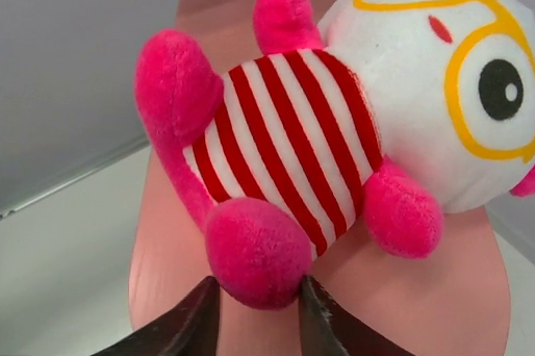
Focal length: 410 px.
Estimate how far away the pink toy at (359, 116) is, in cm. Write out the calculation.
True size ≈ 12.7 cm
Edge pixels: (178, 193), (514, 51)
Size in the image = √((514 - 178)² + (193 - 51)²) = 365 px
Distance = focal length × true size / size in the image = 410 × 12.7 / 365 = 14.3 cm
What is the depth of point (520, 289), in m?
0.562
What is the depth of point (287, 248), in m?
0.124
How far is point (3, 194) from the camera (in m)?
0.708
